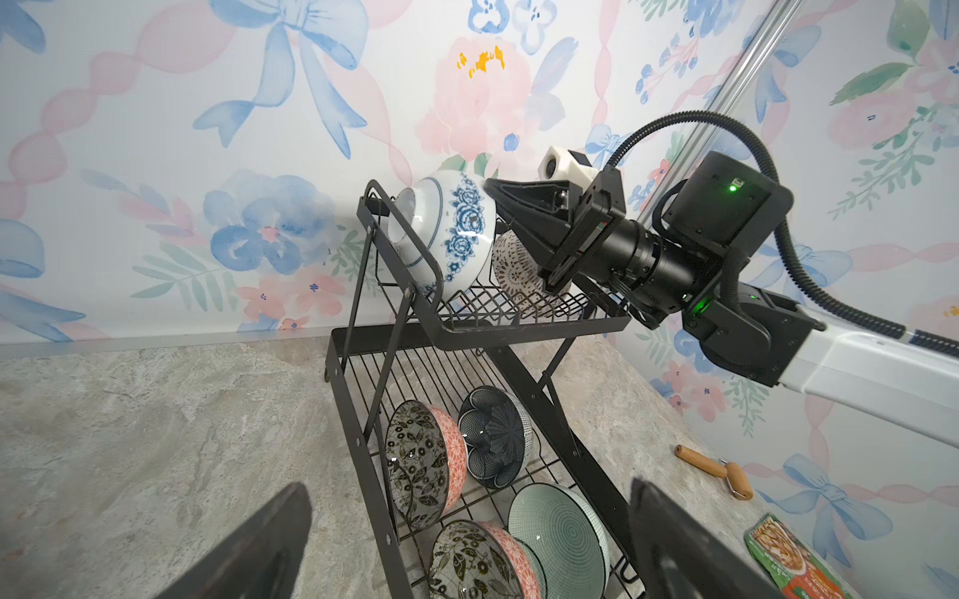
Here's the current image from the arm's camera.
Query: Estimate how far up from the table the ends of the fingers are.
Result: 300 millimeters
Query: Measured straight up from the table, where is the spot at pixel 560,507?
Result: 89 millimeters
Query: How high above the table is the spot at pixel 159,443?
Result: 0 millimeters
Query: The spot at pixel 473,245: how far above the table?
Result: 284 millimeters
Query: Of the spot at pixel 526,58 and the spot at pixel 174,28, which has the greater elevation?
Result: the spot at pixel 526,58
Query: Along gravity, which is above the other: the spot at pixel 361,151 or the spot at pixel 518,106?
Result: the spot at pixel 518,106
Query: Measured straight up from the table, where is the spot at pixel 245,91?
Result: 285 millimeters
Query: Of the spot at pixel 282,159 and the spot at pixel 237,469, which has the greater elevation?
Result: the spot at pixel 282,159
